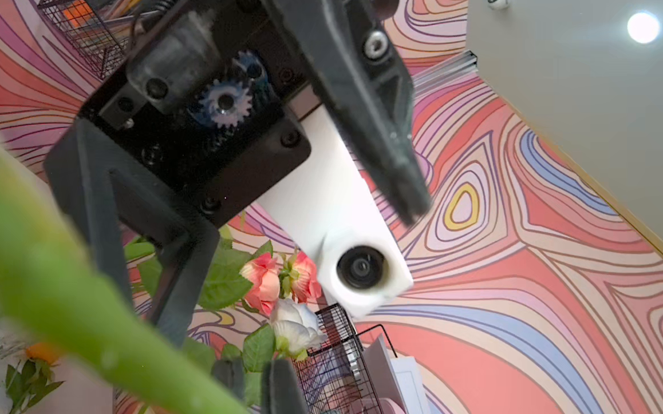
Guess how far the surface at (648, 343) is from the lens. (Unit: m) Tell me briefly. Answer: I'd estimate 0.673 m.
Tell me how far into the scene the surface at (570, 252) sits, measured from the camera. (Unit: m) Tell me briefly. Answer: It's 0.746 m away.
Estimate depth: the surface at (268, 303). (Unit: m) Tell me briefly. Answer: That's 0.500 m.
